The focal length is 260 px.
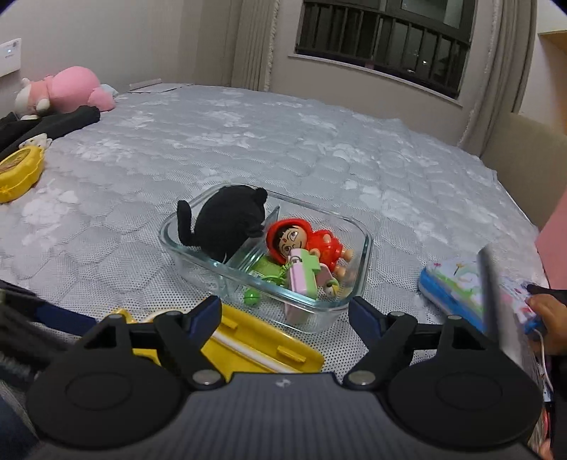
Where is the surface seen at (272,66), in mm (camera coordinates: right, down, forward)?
(-98, -1451, 1872)

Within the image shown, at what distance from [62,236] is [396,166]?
2.279 feet

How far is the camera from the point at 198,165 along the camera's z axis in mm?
456

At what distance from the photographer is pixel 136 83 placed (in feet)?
3.855

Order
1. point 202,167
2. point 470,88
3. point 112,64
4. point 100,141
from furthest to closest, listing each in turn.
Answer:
1. point 470,88
2. point 112,64
3. point 100,141
4. point 202,167

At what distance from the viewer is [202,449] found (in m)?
0.035

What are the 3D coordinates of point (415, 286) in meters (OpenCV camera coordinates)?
(0.160, 0.057, 0.289)

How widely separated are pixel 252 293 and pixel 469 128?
2.040 metres

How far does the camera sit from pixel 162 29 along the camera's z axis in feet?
3.611

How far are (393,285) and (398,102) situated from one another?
6.496 feet

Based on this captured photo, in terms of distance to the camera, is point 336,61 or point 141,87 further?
point 336,61

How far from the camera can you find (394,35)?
1486mm

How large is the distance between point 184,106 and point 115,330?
0.964 metres

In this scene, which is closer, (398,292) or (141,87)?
(398,292)

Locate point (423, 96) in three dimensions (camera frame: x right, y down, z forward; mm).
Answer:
(1084, -1107, 1617)

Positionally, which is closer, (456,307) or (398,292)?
(456,307)

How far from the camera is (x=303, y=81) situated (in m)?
1.885

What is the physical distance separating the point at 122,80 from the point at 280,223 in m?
1.495

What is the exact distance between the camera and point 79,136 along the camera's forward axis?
1.824 ft

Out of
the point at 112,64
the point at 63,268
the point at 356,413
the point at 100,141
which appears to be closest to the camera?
the point at 356,413

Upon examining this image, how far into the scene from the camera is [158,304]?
0.734ft

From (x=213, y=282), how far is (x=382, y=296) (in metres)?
0.181

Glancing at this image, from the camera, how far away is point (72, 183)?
361 millimetres
